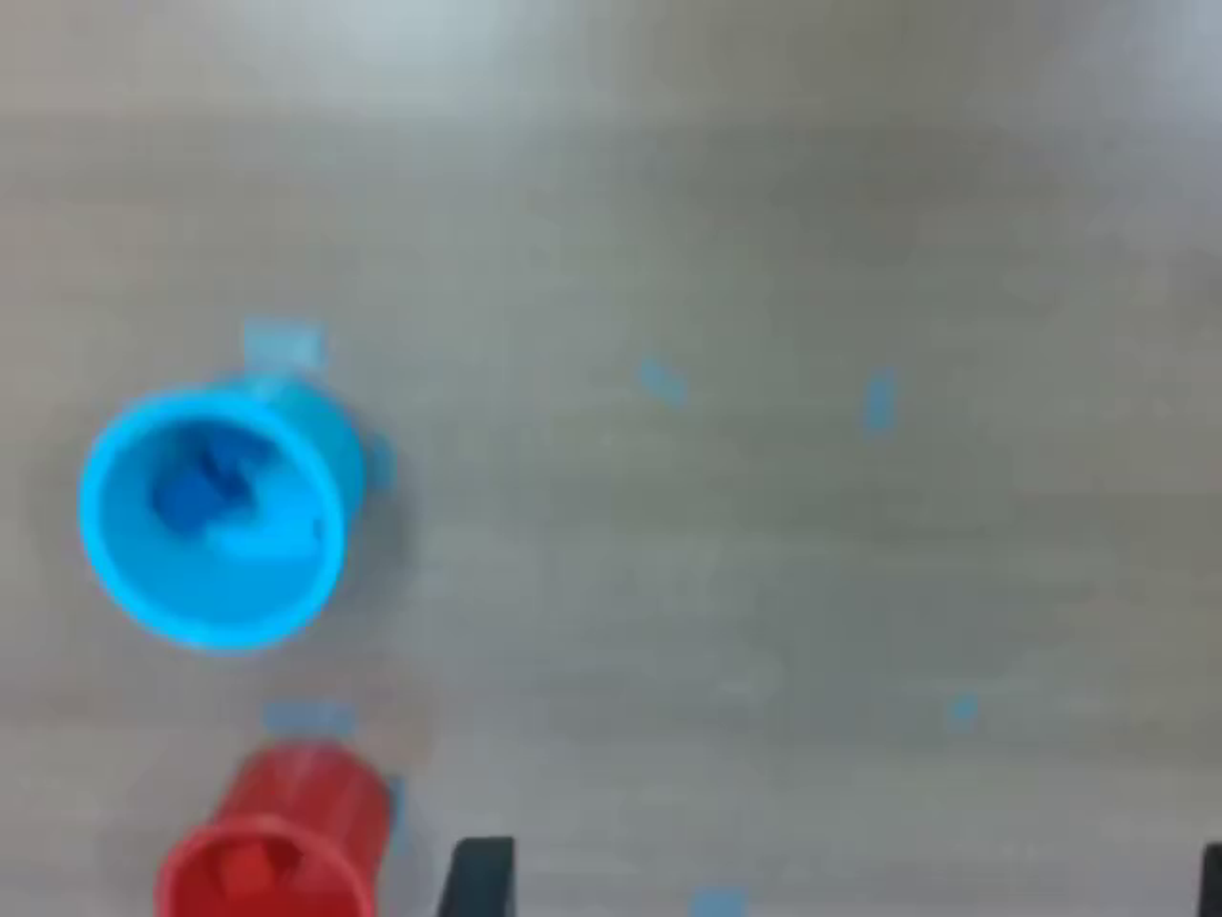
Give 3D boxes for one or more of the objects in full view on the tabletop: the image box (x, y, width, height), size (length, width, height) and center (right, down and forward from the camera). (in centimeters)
1. blue cup: [78, 373, 289, 280]; [10.0, 9.9, 7.5]; [-15.2, 1.6, 47.9] cm

